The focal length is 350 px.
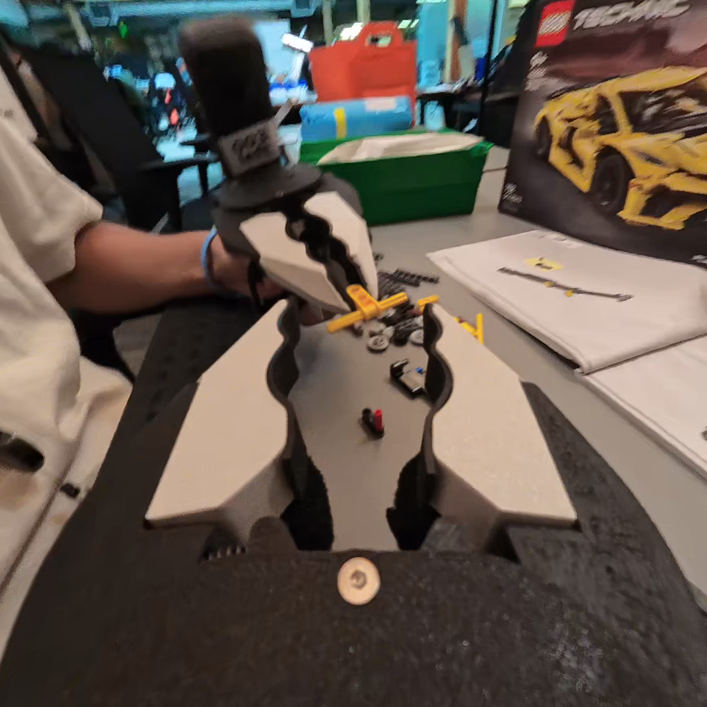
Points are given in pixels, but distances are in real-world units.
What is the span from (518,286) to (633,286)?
10.6 centimetres

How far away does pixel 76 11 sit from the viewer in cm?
459.2

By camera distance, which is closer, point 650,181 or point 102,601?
point 102,601

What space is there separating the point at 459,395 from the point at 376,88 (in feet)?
4.88

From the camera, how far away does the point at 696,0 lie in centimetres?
29.6

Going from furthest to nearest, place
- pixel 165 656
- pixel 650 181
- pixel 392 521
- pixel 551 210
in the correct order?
pixel 551 210 → pixel 650 181 → pixel 392 521 → pixel 165 656

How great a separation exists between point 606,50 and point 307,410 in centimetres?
50.9

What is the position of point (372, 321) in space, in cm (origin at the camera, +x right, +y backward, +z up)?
(2.2, -35.4, 3.4)

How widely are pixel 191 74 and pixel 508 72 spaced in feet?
5.58

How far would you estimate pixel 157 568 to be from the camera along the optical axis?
0.06 meters

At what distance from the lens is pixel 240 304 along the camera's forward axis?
35.6 centimetres

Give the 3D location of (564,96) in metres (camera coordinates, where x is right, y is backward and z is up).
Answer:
(0.271, -0.420, 0.328)

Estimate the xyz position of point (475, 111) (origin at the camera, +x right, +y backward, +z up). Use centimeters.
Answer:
(108.6, -293.0, 212.4)

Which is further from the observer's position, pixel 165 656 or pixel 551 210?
pixel 551 210

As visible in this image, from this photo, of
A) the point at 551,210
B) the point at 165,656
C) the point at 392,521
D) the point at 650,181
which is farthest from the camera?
the point at 551,210

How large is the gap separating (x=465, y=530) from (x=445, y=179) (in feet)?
1.85

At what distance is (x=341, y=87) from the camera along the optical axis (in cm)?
124.2

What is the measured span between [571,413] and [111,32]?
726.5cm

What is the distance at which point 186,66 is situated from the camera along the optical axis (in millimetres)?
182

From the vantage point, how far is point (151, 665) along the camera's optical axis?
0.04m

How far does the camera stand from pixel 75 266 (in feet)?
1.16

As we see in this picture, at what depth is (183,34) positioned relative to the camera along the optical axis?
0.568 ft

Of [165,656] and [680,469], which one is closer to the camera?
[165,656]
